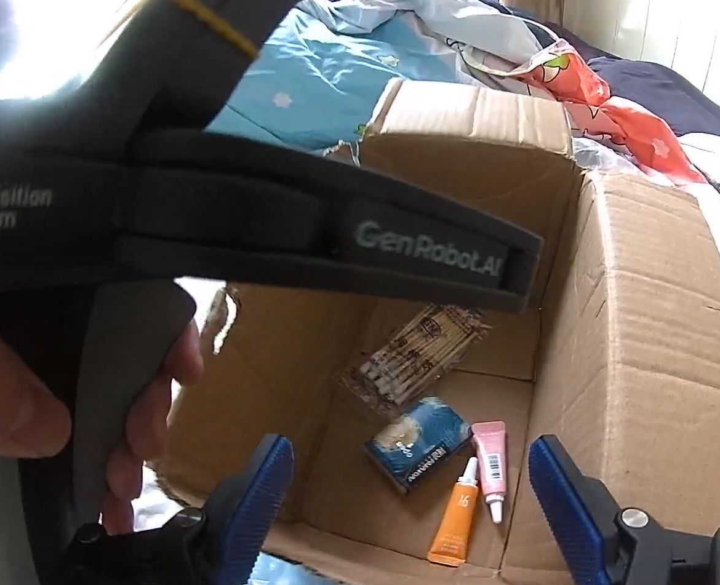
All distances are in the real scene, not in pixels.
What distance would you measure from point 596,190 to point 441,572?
255 millimetres

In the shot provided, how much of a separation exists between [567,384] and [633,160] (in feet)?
1.514

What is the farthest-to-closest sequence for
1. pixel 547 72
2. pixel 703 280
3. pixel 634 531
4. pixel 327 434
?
pixel 547 72, pixel 327 434, pixel 703 280, pixel 634 531

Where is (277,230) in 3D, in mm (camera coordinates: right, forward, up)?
(-12, 55, 9)

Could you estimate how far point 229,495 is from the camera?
0.274 feet

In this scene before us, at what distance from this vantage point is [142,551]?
62 mm

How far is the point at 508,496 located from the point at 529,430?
0.167 feet

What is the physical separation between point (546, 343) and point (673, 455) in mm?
174

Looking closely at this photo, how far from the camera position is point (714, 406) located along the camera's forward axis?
0.093m

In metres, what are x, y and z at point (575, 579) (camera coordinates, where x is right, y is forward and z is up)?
(0.051, 0.061, -0.069)

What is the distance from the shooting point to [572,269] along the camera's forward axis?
21.7 cm

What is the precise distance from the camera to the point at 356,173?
0.057 m

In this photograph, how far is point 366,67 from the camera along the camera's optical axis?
0.460 m

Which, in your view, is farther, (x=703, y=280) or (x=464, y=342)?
(x=464, y=342)

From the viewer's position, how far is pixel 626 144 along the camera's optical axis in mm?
434

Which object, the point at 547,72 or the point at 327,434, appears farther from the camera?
the point at 547,72

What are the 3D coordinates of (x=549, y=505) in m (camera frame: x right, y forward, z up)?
(0.054, 0.086, -0.061)

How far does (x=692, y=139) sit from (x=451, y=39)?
47.6 centimetres

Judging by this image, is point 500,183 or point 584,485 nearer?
point 584,485

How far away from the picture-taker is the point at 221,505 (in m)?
0.079

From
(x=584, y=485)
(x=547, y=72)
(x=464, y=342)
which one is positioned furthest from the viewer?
(x=547, y=72)

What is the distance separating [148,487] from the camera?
27.1 cm

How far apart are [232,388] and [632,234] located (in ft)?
0.709
